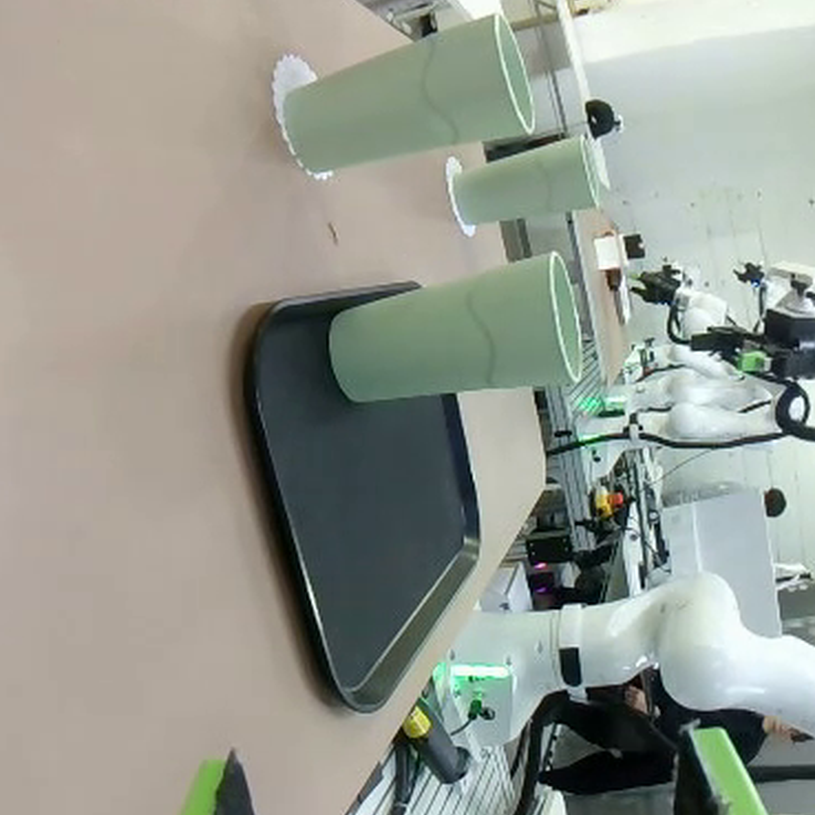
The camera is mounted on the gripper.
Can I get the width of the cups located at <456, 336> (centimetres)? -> 7.0 cm
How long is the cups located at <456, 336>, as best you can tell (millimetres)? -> 168 mm
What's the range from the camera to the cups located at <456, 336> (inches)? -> 19.5 in
